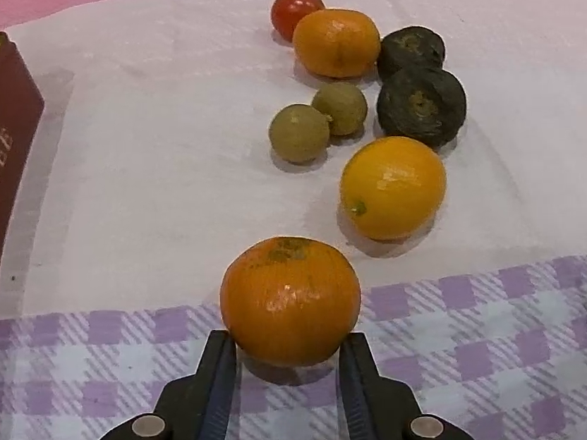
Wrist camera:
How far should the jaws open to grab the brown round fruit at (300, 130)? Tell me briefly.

0.9 inches

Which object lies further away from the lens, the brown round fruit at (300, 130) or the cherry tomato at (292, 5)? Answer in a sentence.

The cherry tomato is the farther one.

